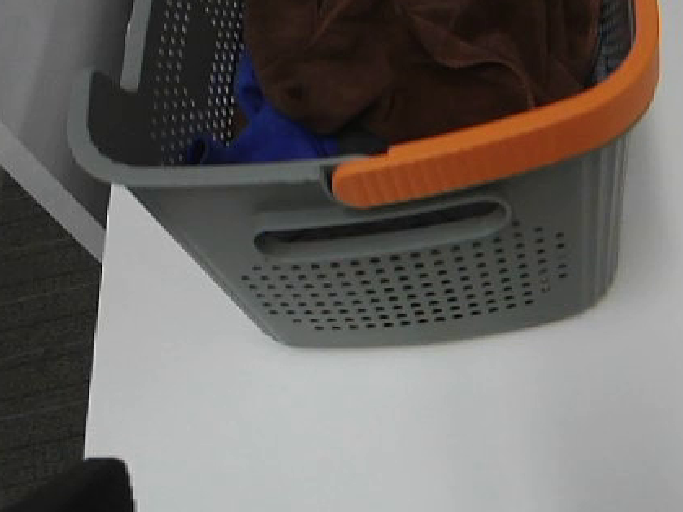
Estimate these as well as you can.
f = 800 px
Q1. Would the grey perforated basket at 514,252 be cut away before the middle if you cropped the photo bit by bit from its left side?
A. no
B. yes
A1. A. no

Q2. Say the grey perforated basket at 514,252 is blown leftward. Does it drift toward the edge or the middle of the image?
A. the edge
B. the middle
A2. B. the middle

